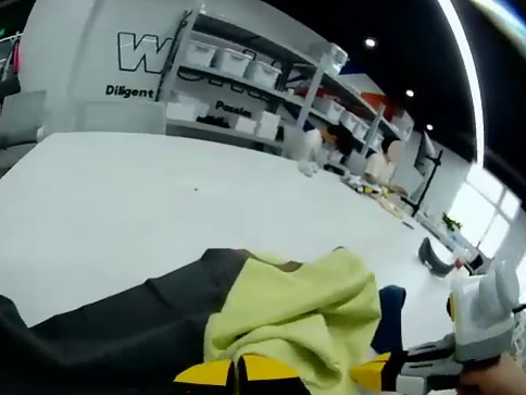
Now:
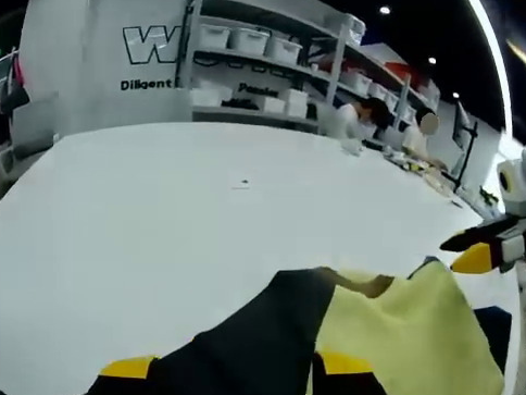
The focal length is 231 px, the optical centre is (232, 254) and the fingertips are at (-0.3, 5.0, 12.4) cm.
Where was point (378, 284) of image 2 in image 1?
[289, 266]
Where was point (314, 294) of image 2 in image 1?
[232, 262]
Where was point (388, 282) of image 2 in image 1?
[298, 266]
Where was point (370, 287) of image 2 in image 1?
[281, 266]
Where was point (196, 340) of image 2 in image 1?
[147, 282]
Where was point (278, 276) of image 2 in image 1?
[208, 252]
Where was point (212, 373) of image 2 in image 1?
[154, 300]
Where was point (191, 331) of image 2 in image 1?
[144, 278]
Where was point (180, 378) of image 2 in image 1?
[134, 301]
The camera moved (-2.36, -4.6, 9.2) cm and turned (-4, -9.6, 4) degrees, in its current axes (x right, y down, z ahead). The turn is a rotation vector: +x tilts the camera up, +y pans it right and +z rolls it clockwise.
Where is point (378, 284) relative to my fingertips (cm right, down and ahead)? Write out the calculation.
In image 1: (289, 266)
Lens distortion: too large to triangulate
Depth ≈ 21.6 cm
Right of the camera ≈ 16.2 cm
Down from the camera ≈ 3.3 cm
From the fingertips = (right, down, depth) - fingertips = (16.2, 3.3, 21.6) - (-0.3, 5.0, 12.4) = (16.5, -1.7, 9.2) cm
Between the fingers? no
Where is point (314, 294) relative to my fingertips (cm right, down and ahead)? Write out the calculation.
In image 1: (232, 262)
Lens distortion: small
Without the rotation = (232, 262) rotated by (4, 9.6, -4) degrees = (271, 244)
Parallax in y = 244 - 294 = -50 px
Pixels from centre = 244 - 254 = -10 px
Depth = (focal length * move down - pixels from centre * move ahead) / parallax = (231 * (-4.6) - (-10) * 9.2) / (-50) = (-1062.6 - (-92)) / (-50) = -970.6 / (-50) = 19.4 cm
Right of the camera ≈ 7.3 cm
Down from the camera ≈ 3.6 cm
From the fingertips = (right, down, depth) - fingertips = (7.3, 3.6, 19.4) - (-0.3, 5.0, 12.4) = (7.6, -1.4, 7.0) cm
Between the fingers? no
